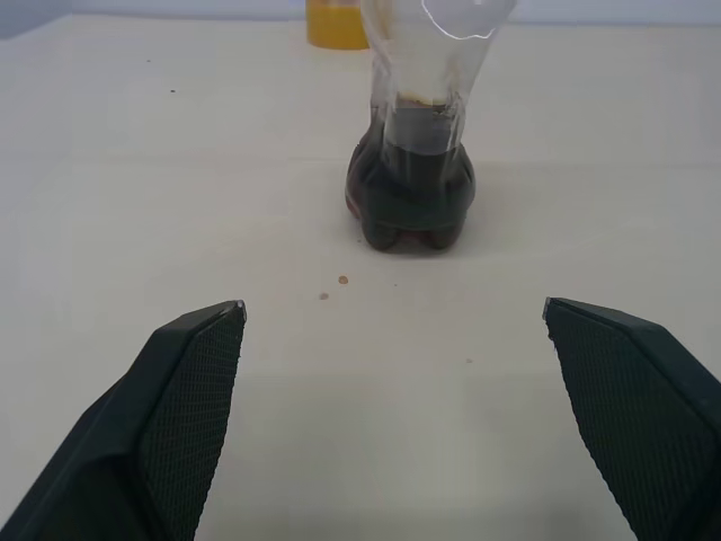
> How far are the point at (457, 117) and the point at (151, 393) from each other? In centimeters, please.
Close to 14.7 cm.
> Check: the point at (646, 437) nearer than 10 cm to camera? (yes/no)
yes
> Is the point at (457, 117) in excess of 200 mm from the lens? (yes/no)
no
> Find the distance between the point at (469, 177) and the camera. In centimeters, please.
19.1 cm from the camera.
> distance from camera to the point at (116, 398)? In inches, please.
2.5 in.
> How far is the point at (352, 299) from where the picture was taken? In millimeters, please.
It's about 172 mm away.
